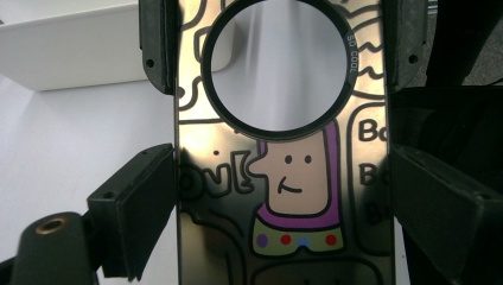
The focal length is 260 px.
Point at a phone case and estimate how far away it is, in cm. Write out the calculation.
Position in the image: (285, 219)
Opposite edges: (177, 142), (386, 142)
Size in pixels = 386 - 177 = 209 px
Physical size ~ 7.2 cm
Distance = focal length * physical size / size in pixels = 260 * 7.2 / 209 = 9.0 cm
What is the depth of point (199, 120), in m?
0.09
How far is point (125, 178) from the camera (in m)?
0.07
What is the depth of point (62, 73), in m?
0.28
